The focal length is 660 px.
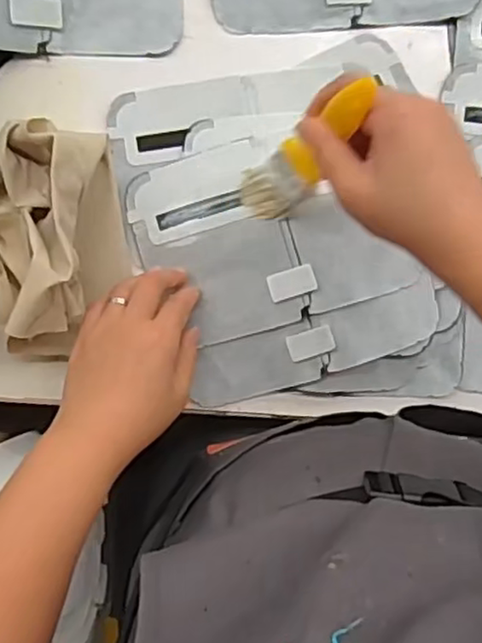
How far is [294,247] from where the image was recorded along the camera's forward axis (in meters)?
0.464

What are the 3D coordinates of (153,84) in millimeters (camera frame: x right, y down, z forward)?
(-60, -167, 475)

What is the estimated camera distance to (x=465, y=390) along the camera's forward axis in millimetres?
490

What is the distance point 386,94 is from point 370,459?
0.197 m

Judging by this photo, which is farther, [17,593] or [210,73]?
[210,73]

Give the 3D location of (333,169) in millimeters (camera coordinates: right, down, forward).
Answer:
(49, -79, 343)

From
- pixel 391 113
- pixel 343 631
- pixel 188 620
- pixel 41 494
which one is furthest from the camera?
pixel 41 494

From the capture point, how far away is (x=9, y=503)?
1.184 ft

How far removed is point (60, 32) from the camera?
468 millimetres

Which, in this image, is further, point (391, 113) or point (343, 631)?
point (391, 113)

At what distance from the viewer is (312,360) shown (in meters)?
0.470

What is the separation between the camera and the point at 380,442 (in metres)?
0.387

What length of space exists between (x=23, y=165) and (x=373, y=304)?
256 mm

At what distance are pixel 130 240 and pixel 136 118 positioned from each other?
0.280 feet

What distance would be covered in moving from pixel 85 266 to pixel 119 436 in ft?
0.474

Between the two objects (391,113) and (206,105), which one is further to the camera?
(206,105)

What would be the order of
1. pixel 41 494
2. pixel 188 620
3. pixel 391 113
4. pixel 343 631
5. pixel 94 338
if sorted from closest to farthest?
pixel 343 631 → pixel 188 620 → pixel 391 113 → pixel 41 494 → pixel 94 338

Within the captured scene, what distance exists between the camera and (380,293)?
0.468 metres

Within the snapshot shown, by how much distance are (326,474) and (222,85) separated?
279 mm

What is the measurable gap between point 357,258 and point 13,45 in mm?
272

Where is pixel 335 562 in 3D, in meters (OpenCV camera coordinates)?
(0.033, 0.085, 0.230)

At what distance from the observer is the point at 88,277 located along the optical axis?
482 millimetres

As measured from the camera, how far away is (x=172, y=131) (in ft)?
1.561
